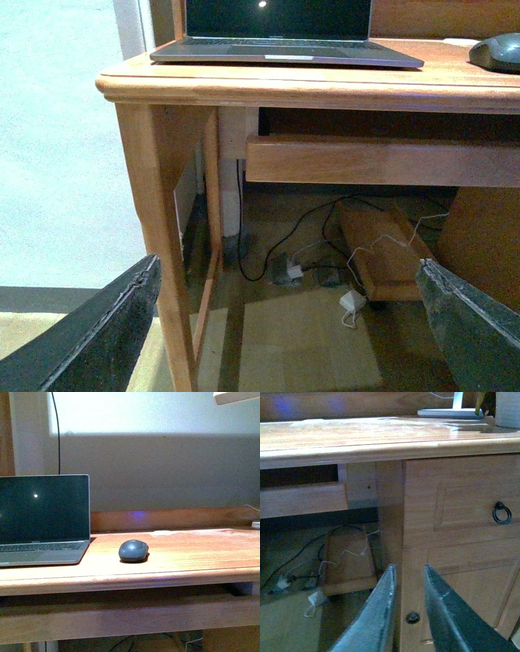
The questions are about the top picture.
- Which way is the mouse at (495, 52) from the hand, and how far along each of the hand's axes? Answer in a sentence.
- It needs 10.1 in right, 1.3 in up and 12.5 in forward.
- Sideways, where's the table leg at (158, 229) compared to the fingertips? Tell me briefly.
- Roughly 5.2 in left for the table leg at (158, 229).
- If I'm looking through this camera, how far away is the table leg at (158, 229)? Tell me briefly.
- Close to 15.7 in.
